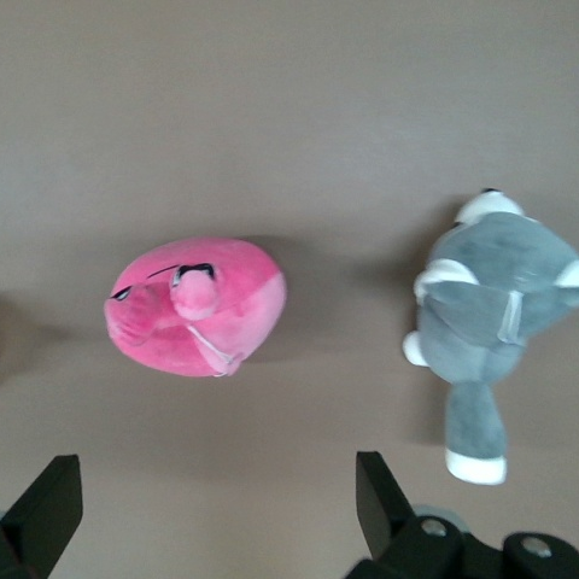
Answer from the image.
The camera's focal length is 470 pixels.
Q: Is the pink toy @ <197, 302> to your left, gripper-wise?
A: Yep
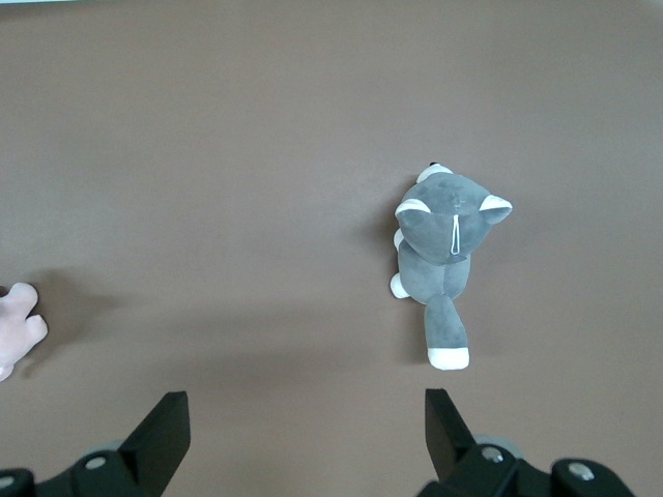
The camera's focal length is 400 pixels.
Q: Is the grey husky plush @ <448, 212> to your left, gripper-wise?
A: Nope
